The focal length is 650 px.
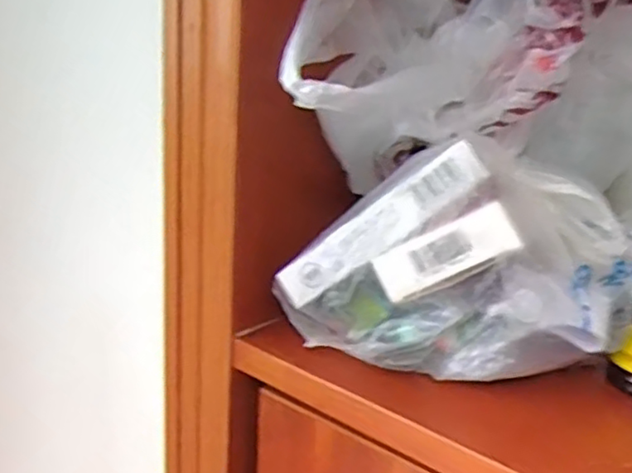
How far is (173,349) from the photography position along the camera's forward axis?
0.420 meters

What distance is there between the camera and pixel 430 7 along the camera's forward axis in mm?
396

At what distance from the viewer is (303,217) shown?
1.340ft

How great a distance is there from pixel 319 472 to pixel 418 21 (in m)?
0.288

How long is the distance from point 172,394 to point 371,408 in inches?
6.11

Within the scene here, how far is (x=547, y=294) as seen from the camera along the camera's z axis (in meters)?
0.309

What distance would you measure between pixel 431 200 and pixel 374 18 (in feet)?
0.434

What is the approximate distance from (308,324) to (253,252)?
0.186 feet

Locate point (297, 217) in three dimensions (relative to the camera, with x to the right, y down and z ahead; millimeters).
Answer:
(-11, -12, 405)

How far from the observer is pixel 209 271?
1.287ft

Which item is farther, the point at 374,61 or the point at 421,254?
the point at 374,61

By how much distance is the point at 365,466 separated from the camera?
36.5 cm

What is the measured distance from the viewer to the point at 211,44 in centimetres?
35.7

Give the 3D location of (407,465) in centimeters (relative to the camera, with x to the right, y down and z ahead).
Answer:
(4.8, 11.9, 33.6)

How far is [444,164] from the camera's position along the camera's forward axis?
0.332 m

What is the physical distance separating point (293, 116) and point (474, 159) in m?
0.106

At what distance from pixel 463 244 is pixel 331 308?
3.20 inches

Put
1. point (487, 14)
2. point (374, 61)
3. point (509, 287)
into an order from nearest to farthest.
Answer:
1. point (509, 287)
2. point (487, 14)
3. point (374, 61)

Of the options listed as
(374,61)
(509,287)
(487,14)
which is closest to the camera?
(509,287)

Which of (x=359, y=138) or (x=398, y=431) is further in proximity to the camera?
(x=359, y=138)

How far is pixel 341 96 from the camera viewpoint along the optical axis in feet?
1.032

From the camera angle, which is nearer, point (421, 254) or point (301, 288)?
point (421, 254)

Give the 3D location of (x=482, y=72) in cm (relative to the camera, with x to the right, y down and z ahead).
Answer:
(9.8, -9.7, 38.2)
